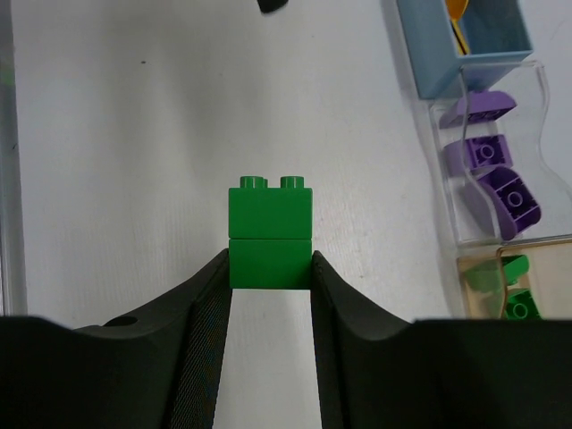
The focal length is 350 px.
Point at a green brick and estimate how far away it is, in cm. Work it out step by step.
Location: (263, 264)
Edge pixels: (230, 264), (309, 264)
Size in the image = 309 - 230 = 79 px
Physical size ≈ 3.0 cm
Distance = focal length · physical size / size in the image = 350 · 3.0 / 79 = 13.3 cm
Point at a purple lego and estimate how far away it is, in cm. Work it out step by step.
Location: (487, 151)
Edge pixels: (445, 160), (508, 149)
Size in the image = √((508 - 445)² + (160 - 149)²) = 64 px
Physical size ≈ 5.9 cm
Distance = focal length · physical size / size in the image = 350 · 5.9 / 64 = 32.3 cm
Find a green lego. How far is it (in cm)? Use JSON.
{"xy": [521, 307], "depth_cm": 31.5}
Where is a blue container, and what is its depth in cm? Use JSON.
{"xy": [493, 26], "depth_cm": 34.2}
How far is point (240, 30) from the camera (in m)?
0.361
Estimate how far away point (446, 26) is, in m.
0.304
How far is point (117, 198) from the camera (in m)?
0.318
